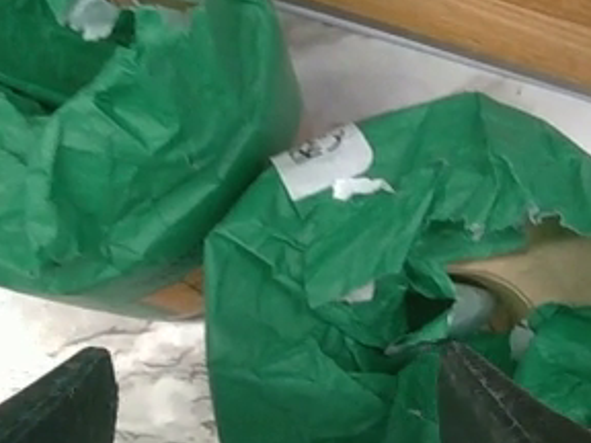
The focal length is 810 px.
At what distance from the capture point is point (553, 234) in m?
0.163

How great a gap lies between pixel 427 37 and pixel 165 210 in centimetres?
15.1

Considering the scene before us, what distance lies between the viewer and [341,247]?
0.161m

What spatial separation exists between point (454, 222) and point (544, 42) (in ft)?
0.473

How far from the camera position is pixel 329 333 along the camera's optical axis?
0.161 m

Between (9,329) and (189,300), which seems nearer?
(189,300)

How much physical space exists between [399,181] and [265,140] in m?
0.037

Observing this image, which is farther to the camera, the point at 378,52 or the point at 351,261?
the point at 378,52

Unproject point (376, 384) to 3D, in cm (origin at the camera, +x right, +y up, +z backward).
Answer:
(1.6, -3.3, -16.0)

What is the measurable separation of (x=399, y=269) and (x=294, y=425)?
3.8 centimetres

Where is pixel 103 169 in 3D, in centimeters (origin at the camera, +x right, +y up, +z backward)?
(-3.7, 1.0, -15.7)

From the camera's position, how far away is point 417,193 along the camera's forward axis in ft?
0.512

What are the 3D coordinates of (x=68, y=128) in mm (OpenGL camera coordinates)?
(-43, 18, -154)

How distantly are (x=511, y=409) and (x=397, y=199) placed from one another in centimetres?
6.1

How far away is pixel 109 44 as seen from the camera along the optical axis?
184 mm

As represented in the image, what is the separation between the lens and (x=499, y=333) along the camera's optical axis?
163 millimetres

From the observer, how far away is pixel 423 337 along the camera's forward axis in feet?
0.520

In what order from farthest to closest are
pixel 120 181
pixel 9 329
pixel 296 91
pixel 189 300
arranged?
pixel 9 329
pixel 189 300
pixel 296 91
pixel 120 181

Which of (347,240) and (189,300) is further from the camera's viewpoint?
(189,300)

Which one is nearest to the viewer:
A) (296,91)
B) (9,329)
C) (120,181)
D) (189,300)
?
(120,181)

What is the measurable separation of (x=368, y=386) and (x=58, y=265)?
0.068 m

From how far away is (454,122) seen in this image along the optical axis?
0.538 feet

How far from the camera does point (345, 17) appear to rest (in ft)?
0.968
